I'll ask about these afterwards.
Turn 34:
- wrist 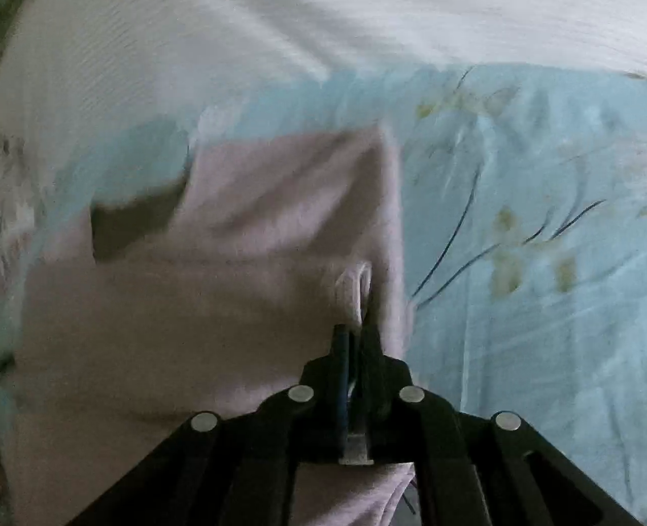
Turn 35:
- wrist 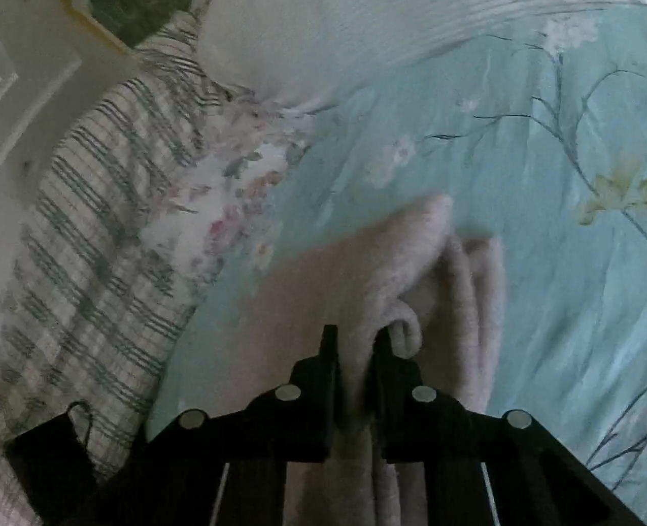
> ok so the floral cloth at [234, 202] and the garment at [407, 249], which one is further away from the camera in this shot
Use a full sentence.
Ranking the floral cloth at [234, 202] and the garment at [407, 249] by depth, the farther comes out as the floral cloth.
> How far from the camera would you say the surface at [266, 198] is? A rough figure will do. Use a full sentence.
The depth of the surface at [266, 198] is 0.55 metres.
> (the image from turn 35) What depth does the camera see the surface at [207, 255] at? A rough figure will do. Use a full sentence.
Seen from the camera, the surface at [207, 255] lies at a depth of 0.56 metres.
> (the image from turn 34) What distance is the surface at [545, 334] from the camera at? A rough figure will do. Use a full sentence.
From the lens, the surface at [545, 334] is about 0.11 metres away.
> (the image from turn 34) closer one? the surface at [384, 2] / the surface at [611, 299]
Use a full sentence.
Between the surface at [384, 2] and the surface at [611, 299], the one that comes first in depth is the surface at [611, 299].
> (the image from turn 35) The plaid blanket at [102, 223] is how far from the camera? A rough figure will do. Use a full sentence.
Relative to the camera, the plaid blanket at [102, 223] sits at a depth of 0.49 metres.
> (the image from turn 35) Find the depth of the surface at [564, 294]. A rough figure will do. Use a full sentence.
The depth of the surface at [564, 294] is 0.13 metres.
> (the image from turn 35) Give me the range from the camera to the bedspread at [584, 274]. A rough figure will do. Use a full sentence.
The camera sees the bedspread at [584, 274] at a depth of 0.12 metres.
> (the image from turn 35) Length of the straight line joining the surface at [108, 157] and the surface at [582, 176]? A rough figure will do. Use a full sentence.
The straight-line distance between the surface at [108, 157] and the surface at [582, 176] is 0.71 metres.
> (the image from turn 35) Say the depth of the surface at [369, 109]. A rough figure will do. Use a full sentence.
Seen from the camera, the surface at [369, 109] lies at a depth of 0.39 metres.
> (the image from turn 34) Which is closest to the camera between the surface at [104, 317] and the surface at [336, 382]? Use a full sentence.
Comparing how far the surface at [104, 317] and the surface at [336, 382] are from the camera, the nearer is the surface at [336, 382].
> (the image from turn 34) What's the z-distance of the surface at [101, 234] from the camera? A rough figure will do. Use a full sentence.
The surface at [101, 234] sits 0.26 metres from the camera.
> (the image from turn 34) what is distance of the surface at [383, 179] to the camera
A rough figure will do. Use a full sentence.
Looking through the camera, the surface at [383, 179] is about 0.16 metres away.
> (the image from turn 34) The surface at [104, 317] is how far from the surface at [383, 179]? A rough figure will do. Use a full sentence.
The distance from the surface at [383, 179] to the surface at [104, 317] is 0.21 metres.
